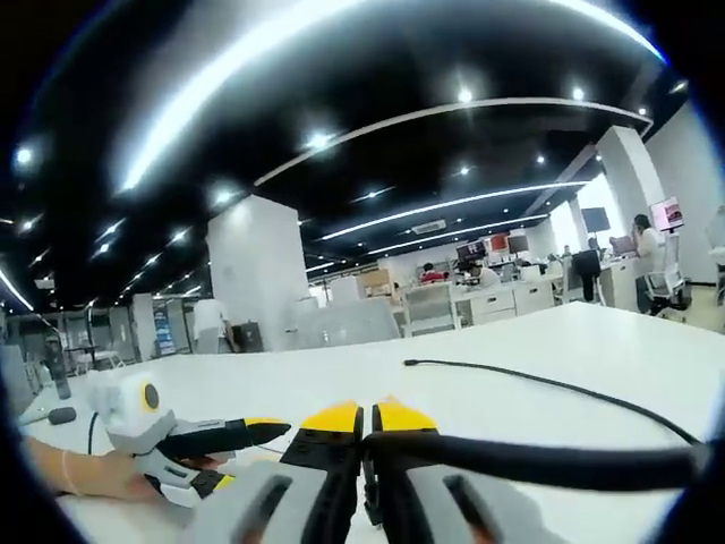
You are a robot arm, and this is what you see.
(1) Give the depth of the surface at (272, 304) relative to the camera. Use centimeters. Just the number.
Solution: 272
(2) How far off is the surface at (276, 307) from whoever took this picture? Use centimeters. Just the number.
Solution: 279
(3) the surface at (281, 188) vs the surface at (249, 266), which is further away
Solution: surface at (281, 188)
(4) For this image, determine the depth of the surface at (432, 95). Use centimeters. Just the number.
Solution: 187
